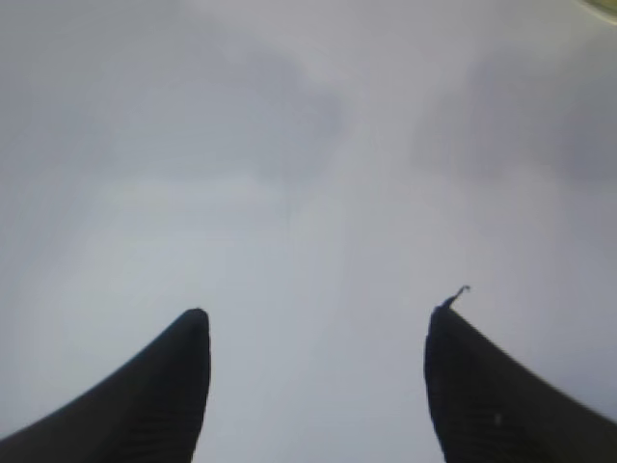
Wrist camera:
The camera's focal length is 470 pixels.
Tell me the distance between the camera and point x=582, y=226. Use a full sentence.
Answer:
From where the picture was taken, point x=582, y=226 is about 24.7 centimetres away.
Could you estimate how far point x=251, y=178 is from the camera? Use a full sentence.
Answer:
The distance between the camera and point x=251, y=178 comes out to 25.0 centimetres.
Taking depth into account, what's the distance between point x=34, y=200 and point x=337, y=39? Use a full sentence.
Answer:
The real-world distance between point x=34, y=200 and point x=337, y=39 is approximately 18.1 centimetres.
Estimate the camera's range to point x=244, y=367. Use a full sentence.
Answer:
Point x=244, y=367 appears at a camera distance of 26.8 centimetres.
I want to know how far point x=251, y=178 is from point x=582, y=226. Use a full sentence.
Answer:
Measured point to point, point x=251, y=178 and point x=582, y=226 are 17.4 centimetres apart.
